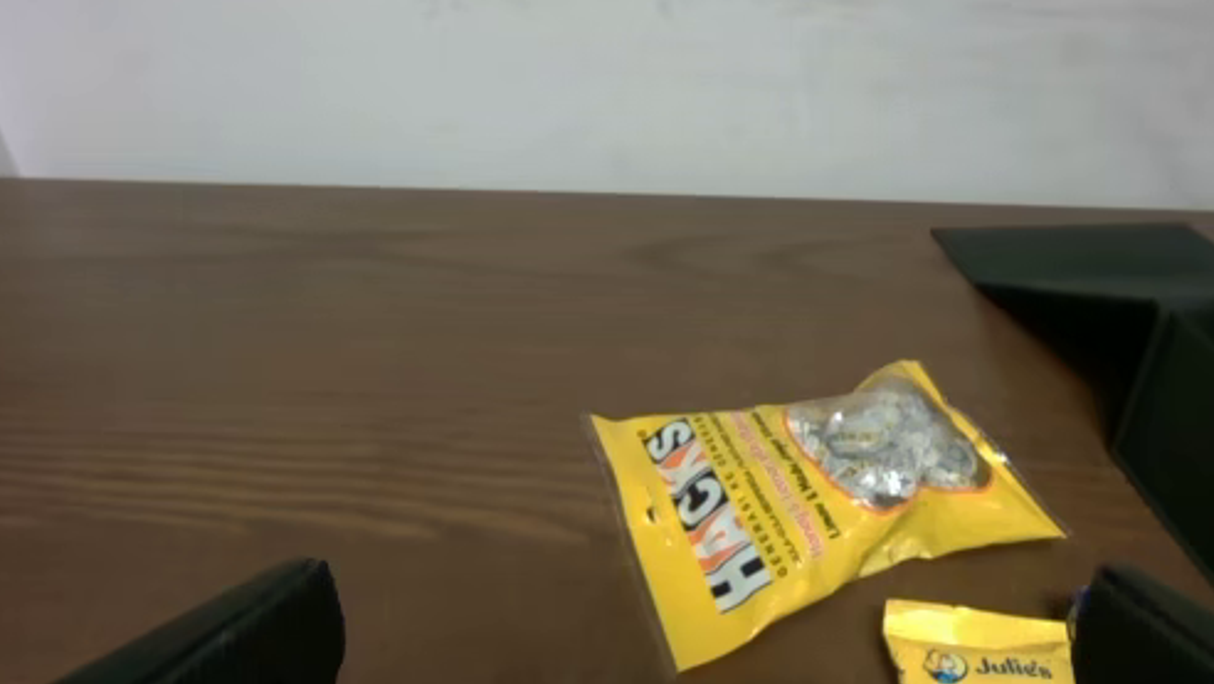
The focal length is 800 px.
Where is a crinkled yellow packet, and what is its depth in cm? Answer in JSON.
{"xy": [780, 495], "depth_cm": 30.1}
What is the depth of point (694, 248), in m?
0.550
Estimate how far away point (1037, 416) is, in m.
0.400
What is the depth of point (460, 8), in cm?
56.6
